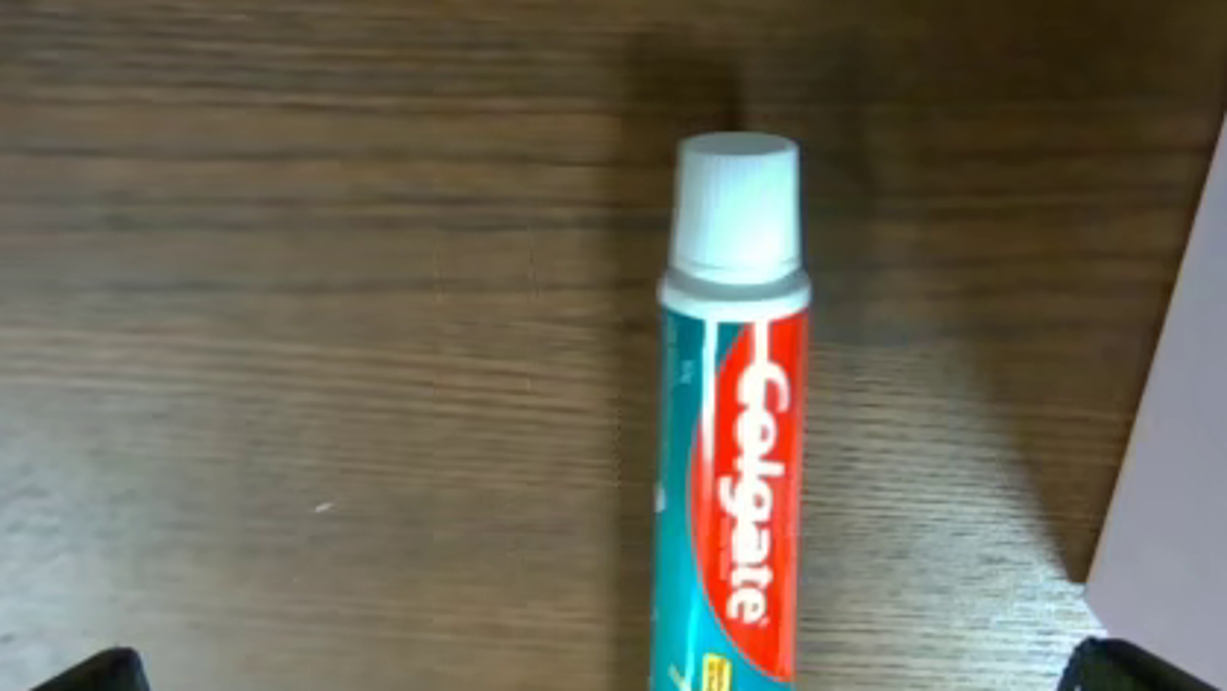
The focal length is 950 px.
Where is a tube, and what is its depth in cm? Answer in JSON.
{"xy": [733, 288], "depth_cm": 13.3}
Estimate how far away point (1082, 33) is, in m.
0.139
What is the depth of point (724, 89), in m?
0.142
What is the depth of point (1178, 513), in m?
0.149
